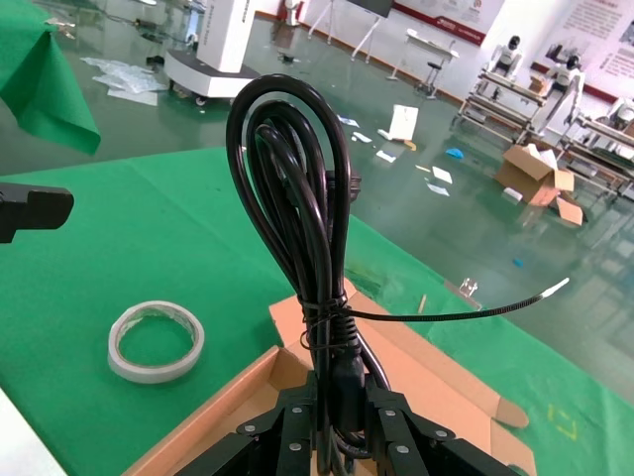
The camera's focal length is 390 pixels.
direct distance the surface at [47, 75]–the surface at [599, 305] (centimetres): 362
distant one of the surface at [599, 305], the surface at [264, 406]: surface at [599, 305]
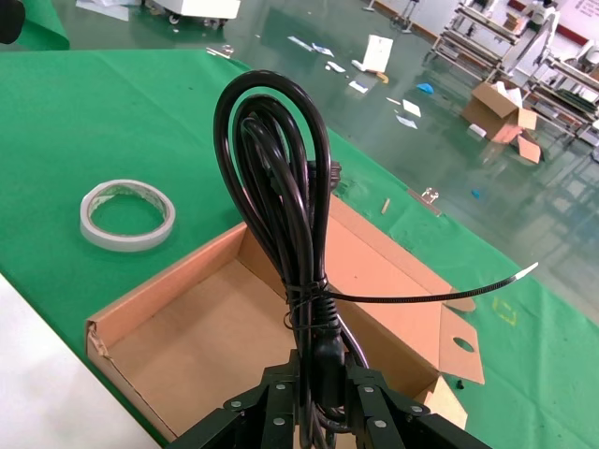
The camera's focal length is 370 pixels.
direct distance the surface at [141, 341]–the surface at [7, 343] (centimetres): 9
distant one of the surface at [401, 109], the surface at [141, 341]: surface at [401, 109]
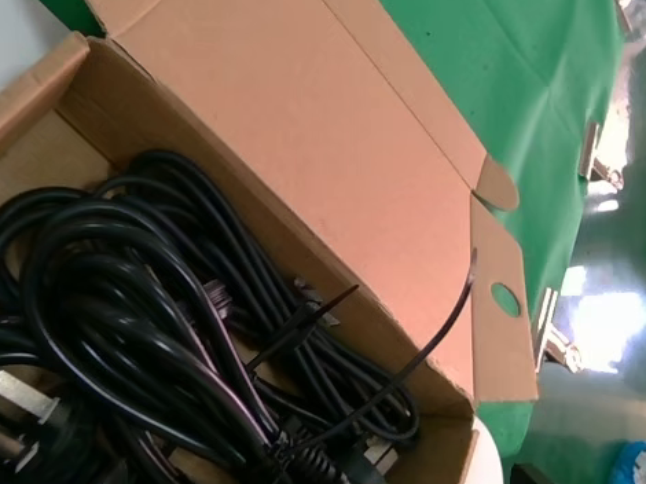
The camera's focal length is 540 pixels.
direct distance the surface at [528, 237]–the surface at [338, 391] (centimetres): 27
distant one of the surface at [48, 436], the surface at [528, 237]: surface at [528, 237]
